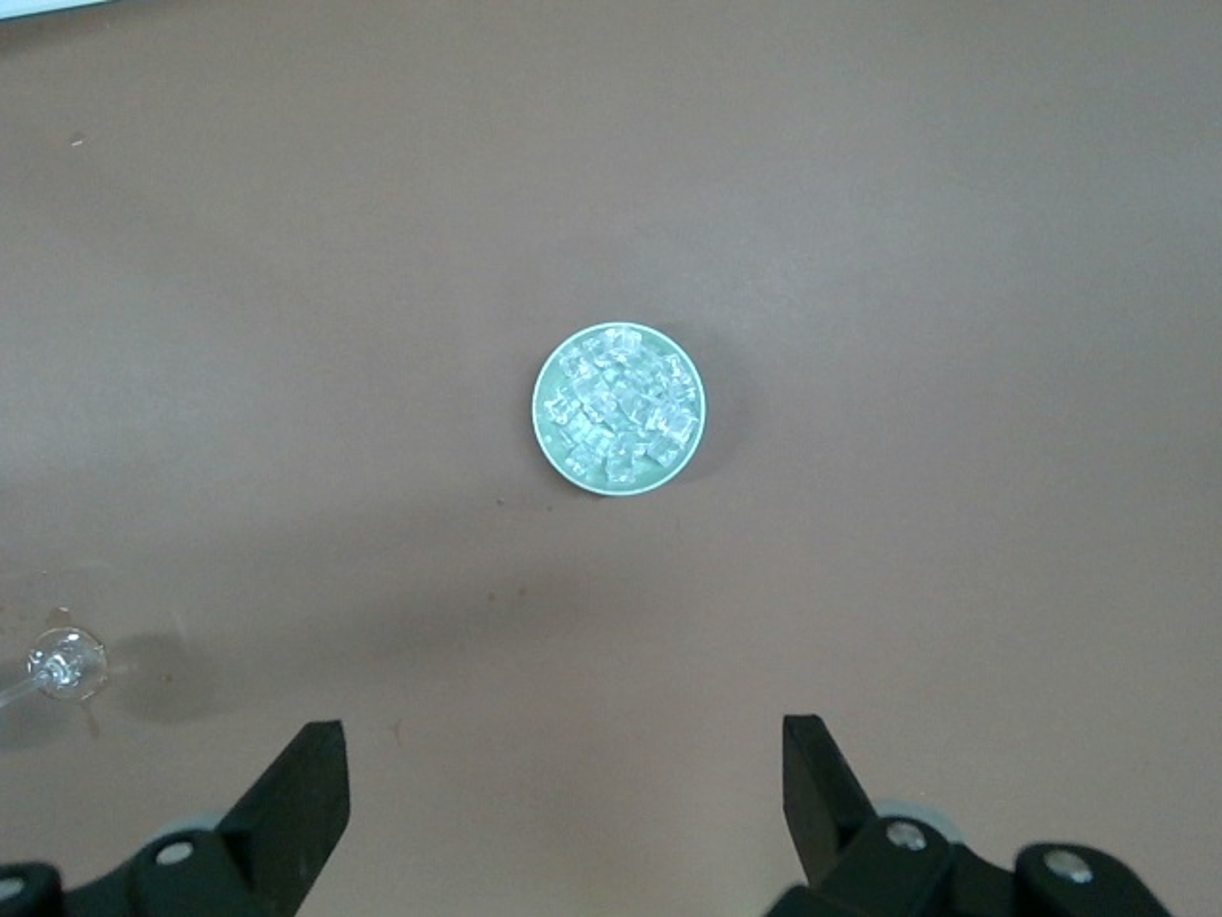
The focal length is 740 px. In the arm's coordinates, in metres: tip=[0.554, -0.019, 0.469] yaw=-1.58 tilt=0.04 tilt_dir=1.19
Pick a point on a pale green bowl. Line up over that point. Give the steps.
Pale green bowl: pixel (652, 478)
Going straight down, the gripper lands at: (618, 483)
Error right in the picture ≈ 0.026 m
Error up in the picture ≈ 0.004 m
Picture right, in the arm's axes = (cos(yaw), sin(yaw)) = (cos(-1.58), sin(-1.58)) = (-0.009, -1.000)
Picture up, in the arm's axes = (-sin(yaw), cos(yaw)) = (1.000, -0.009)
Move = error right * picture right + error up * picture up = 0.026 * (-0.009, -1.000) + 0.004 * (1.000, -0.009) = (0.004, -0.026) m
Target = tip + move = (0.554, -0.019) + (0.004, -0.026) = (0.558, -0.045) m
Distance to move = sqrt(0.004^2 + (-0.026)^2) = 0.026 m
Already lined up (within 0.02 m)? 0.026 >= 0.02, so no
